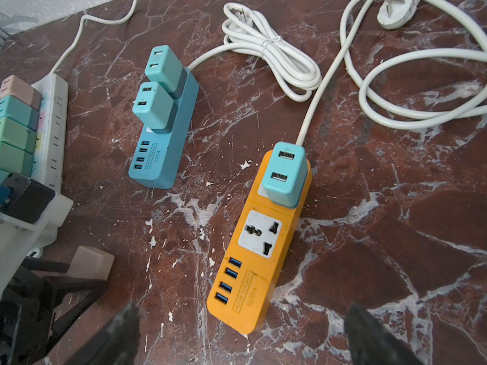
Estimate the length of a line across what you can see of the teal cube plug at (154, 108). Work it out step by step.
Physical size ≈ 4.4 cm
Endpoints: (141, 120), (169, 95)
Size in the image = √((169 - 141)² + (120 - 95)²) = 38 px
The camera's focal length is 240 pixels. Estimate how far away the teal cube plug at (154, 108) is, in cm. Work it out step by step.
Depth = focal length · physical size / size in the image = 240 · 4.4 / 38 = 27.8 cm
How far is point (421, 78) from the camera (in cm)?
26.0
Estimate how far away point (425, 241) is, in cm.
21.0
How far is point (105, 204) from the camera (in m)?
0.337
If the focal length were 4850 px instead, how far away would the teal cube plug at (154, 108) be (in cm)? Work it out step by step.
Depth = focal length · physical size / size in the image = 4850 · 4.4 / 38 = 561.6 cm
